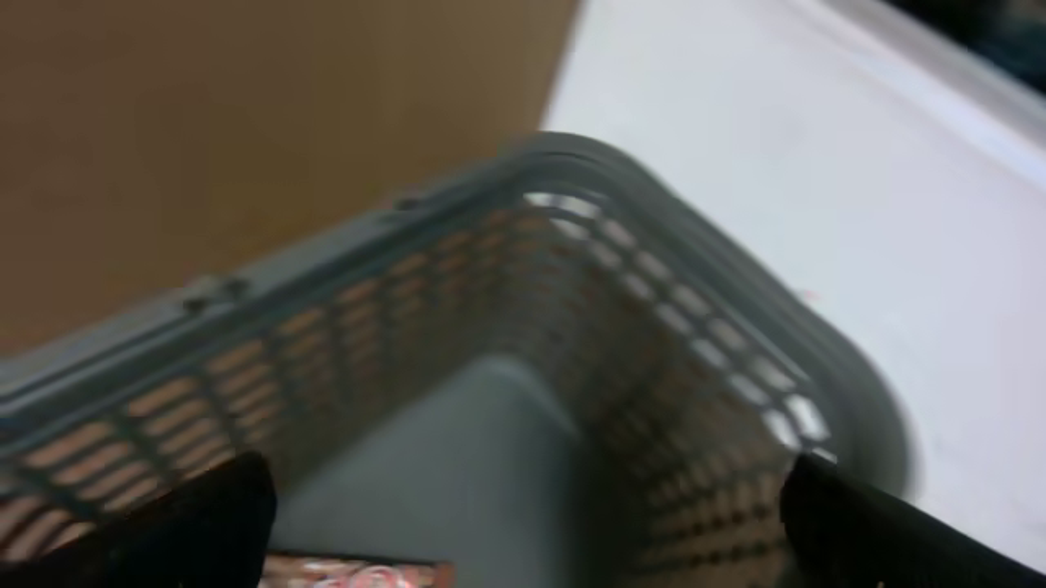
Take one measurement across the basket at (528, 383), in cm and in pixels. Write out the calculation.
Actual size ~ 41.9 cm
Edges: (25, 357), (865, 362)
Size in pixels = sqrt((865 - 25)**2 + (362 - 357)**2) = 840 px
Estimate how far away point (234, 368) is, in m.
0.278
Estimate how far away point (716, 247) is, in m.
0.365
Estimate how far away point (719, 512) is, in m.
0.381
